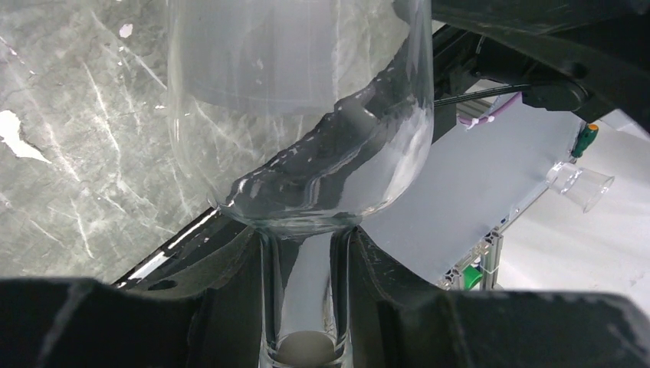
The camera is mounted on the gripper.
Is it pixel (615, 73) or pixel (535, 248) that's farther from the camera? -> Pixel (535, 248)
Is it pixel (395, 83) or pixel (563, 67) that's farther from the camera? -> Pixel (563, 67)
Is it pixel (517, 206) or pixel (331, 292) that's farther from the camera? -> Pixel (517, 206)
How much distance separates the camera from the wine bottle near (299, 115)? -> 103 mm
I want to know how far pixel (283, 226) is from the camera. -> 112 mm
What distance separates the wine bottle near (299, 115) from pixel (517, 206)? -> 748 mm
